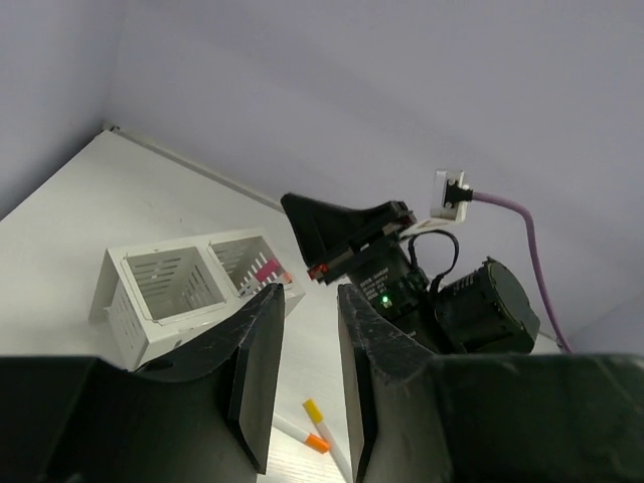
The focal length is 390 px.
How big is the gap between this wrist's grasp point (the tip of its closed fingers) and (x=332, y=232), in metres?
0.221

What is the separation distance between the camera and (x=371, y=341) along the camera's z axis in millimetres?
88

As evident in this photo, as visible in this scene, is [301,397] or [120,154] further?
[120,154]

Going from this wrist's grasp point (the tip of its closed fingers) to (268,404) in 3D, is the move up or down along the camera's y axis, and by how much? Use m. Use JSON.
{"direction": "down", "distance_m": 0.028}

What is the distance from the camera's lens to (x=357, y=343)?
8.7 centimetres

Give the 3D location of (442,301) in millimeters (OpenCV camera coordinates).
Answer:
(96, 44, 321)

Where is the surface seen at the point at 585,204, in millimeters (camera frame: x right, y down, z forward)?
(517, -84, 774)

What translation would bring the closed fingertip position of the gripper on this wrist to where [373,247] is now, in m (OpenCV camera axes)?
(0.047, -0.016, 0.181)

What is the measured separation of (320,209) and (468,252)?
1.941 ft

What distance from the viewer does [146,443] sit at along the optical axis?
0.045m

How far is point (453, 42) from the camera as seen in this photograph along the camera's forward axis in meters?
0.602

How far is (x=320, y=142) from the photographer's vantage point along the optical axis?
2.355ft

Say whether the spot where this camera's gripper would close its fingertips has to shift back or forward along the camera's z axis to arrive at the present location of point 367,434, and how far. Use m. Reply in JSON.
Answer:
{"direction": "back", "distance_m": 0.088}

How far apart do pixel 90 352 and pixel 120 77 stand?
476mm

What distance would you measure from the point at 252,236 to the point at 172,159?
352 mm

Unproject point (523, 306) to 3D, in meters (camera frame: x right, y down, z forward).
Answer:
(0.157, 0.047, 0.309)

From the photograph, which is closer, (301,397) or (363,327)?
(363,327)

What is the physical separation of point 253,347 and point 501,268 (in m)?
0.277

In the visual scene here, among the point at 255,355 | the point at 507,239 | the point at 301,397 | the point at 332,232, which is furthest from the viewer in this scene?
the point at 507,239

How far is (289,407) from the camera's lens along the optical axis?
1.631 feet

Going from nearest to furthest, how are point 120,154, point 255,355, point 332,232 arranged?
1. point 255,355
2. point 332,232
3. point 120,154

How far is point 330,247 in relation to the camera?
0.370m

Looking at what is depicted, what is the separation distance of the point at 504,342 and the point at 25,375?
0.315m

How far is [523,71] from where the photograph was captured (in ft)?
2.045

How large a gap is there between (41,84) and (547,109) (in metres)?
0.740

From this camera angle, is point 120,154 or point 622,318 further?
point 622,318

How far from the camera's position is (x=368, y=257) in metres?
0.333
